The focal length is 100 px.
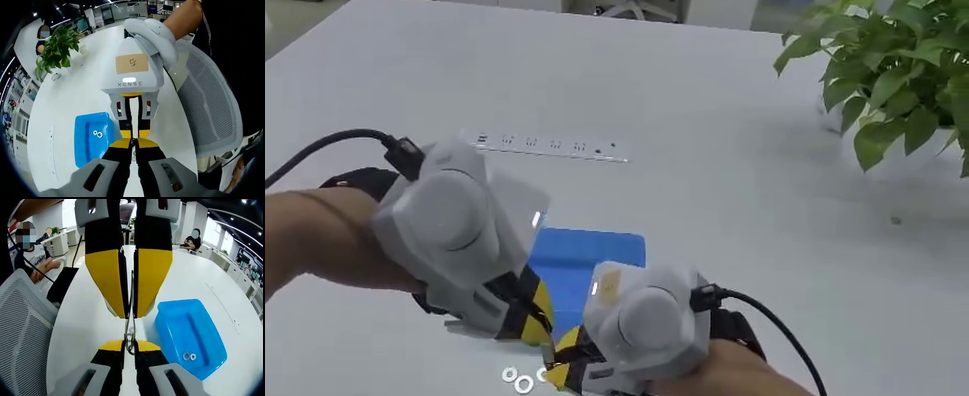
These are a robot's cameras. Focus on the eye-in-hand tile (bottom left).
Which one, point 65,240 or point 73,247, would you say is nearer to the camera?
point 65,240

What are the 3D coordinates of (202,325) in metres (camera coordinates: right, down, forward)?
(0.168, 0.067, 0.182)

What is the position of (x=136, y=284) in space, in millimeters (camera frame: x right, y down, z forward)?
(3, -8, 60)

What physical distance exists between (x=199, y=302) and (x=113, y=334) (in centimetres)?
21.3

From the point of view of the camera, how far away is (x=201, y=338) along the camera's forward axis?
17.8cm

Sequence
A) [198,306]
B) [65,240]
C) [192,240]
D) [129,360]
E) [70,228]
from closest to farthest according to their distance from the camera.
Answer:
1. [129,360]
2. [198,306]
3. [192,240]
4. [65,240]
5. [70,228]

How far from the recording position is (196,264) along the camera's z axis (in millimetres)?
538

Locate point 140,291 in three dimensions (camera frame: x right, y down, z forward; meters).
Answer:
(0.006, -0.004, 0.061)

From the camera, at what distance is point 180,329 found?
202mm

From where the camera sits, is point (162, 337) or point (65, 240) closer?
point (162, 337)

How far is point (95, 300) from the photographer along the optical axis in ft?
0.816

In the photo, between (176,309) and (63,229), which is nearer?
(176,309)

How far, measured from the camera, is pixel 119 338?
18.2 centimetres

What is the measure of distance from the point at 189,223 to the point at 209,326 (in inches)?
177.44

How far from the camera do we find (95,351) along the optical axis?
15.7 centimetres

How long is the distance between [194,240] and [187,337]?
8.011ft

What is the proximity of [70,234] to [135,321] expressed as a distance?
4.329 meters

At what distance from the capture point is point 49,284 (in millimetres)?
566

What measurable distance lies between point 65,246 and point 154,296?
368.9 cm

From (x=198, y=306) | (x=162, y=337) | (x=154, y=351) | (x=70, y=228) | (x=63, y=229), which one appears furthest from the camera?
(x=70, y=228)

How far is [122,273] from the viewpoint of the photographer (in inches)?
2.36

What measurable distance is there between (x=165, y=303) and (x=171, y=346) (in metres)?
0.085

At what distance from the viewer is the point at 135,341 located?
10.5 centimetres
